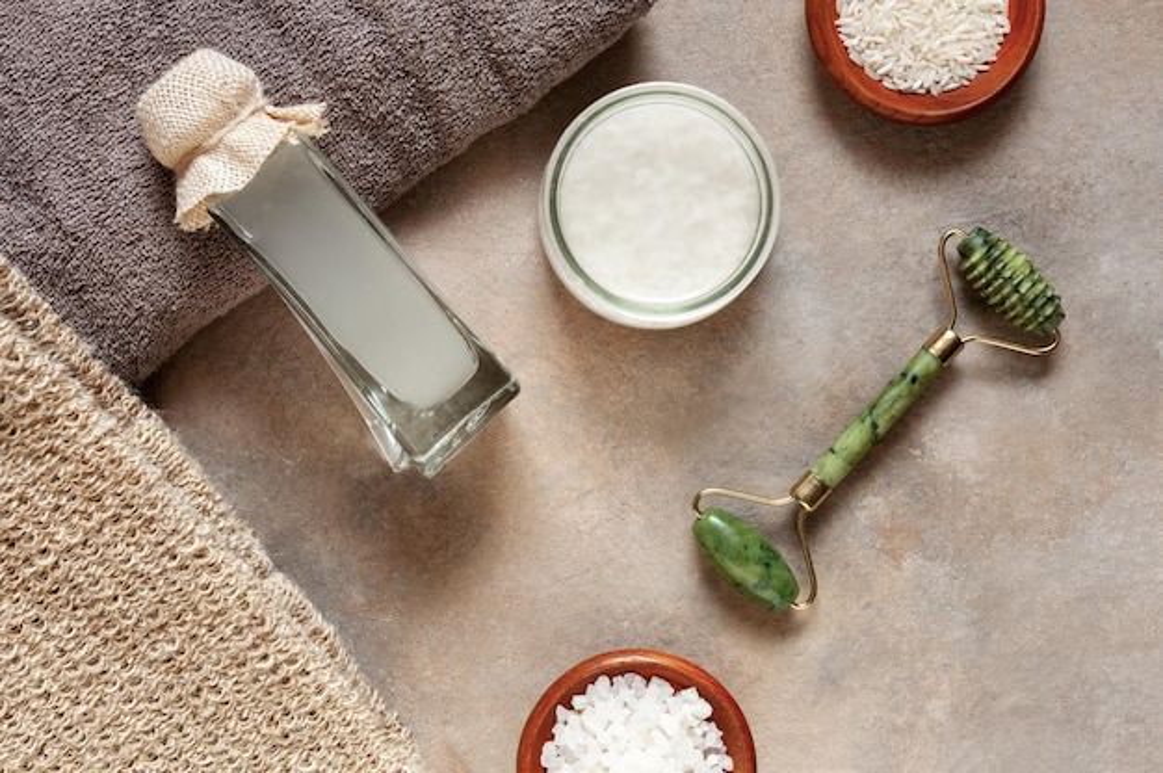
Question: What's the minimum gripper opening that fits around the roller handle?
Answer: About 1.0 centimeters

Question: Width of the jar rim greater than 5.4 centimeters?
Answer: Yes

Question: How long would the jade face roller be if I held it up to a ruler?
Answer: About 13.9 centimeters

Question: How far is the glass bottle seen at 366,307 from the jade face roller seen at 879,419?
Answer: About 16.6 centimeters

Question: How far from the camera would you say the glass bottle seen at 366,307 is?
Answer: About 58.3 centimeters

